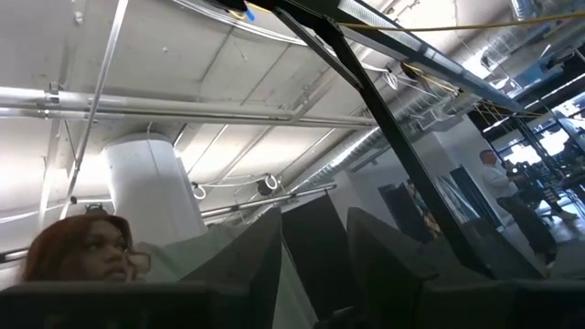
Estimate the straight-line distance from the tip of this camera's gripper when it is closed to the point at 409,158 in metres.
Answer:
0.70

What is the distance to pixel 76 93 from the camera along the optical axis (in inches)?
90.45

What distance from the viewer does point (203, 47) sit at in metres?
2.70

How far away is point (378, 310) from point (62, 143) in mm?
3379

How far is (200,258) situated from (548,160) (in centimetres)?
559.9

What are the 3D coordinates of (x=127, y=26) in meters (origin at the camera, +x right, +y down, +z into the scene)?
(-1.219, -1.058, 2.203)

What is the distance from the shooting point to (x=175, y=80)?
112.66 inches

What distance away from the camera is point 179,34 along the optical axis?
2.47 meters

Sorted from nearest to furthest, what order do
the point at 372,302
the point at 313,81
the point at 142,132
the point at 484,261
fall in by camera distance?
the point at 372,302 < the point at 484,261 < the point at 142,132 < the point at 313,81

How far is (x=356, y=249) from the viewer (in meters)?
0.09

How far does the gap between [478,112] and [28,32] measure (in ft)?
20.97

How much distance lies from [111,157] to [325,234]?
7.324 ft

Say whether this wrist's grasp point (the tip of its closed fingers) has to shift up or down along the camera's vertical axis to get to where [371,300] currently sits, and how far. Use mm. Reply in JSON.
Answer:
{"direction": "down", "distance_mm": 19}

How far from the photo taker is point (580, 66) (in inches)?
197.78

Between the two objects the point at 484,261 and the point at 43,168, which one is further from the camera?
the point at 43,168

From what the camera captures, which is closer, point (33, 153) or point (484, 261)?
point (484, 261)

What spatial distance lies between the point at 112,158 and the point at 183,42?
4.438 feet

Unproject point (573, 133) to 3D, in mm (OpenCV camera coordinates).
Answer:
(4609, -532, 4752)

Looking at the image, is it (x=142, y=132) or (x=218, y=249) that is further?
(x=142, y=132)

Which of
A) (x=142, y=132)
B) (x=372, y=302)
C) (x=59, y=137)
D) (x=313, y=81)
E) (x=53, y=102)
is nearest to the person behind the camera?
(x=372, y=302)

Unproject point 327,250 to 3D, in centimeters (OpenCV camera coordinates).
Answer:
(33.8, 75.1, 263.4)

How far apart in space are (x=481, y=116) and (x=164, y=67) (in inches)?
217.11

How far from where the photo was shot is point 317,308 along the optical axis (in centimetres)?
241.9

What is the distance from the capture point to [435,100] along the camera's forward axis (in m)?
5.66

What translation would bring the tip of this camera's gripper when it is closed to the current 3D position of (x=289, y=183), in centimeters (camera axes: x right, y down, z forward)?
(-1.9, 32.6, 604.3)

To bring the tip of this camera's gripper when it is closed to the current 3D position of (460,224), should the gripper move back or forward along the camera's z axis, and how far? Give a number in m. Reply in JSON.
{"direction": "forward", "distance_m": 0.569}

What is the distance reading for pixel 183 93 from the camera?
3.05 m
